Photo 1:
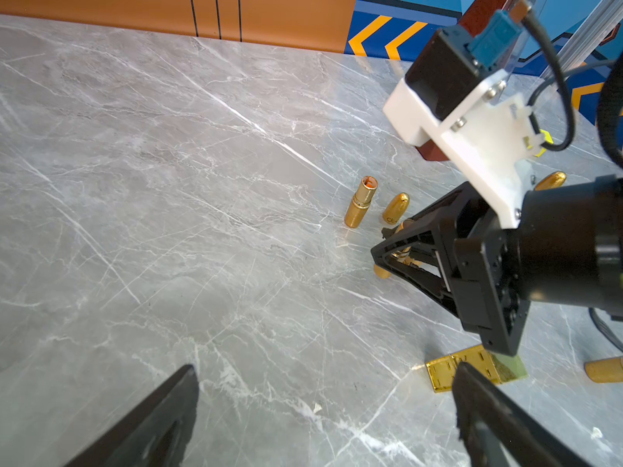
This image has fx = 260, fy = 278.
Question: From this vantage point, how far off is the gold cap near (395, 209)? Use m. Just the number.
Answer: 0.280

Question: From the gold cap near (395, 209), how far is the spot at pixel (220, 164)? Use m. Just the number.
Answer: 0.200

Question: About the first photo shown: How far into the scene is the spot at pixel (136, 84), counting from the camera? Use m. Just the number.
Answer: 0.345

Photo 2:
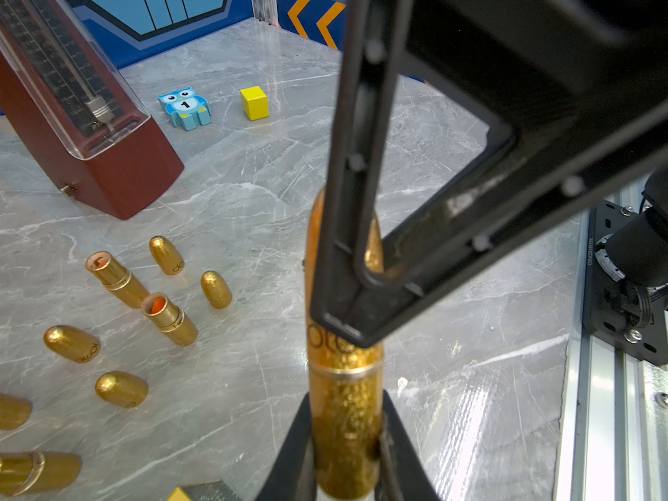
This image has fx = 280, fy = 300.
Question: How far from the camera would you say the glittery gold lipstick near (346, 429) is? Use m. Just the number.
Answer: 0.067

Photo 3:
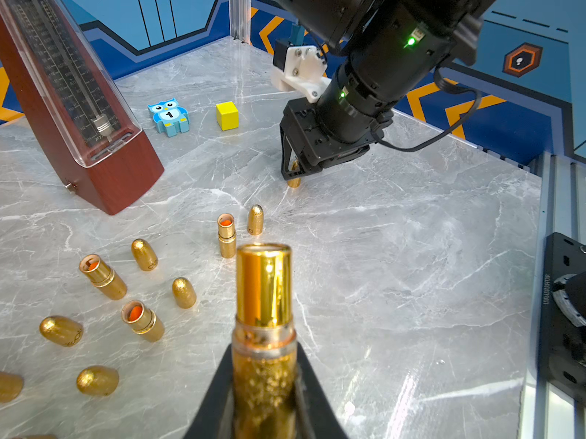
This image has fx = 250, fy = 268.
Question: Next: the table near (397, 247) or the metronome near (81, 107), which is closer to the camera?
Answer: metronome

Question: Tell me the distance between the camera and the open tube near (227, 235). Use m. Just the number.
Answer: 0.239

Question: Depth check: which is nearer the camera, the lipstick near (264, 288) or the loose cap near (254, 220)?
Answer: lipstick

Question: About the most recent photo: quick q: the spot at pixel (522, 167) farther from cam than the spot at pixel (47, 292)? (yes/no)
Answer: Yes.

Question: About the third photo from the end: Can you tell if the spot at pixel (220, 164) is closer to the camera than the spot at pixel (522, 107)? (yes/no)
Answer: No.

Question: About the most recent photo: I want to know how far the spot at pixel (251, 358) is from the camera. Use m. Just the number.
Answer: 0.063

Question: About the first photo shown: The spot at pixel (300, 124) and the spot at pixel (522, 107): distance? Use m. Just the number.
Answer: 0.281

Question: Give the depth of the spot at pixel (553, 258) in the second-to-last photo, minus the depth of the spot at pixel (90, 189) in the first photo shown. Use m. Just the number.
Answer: 0.051

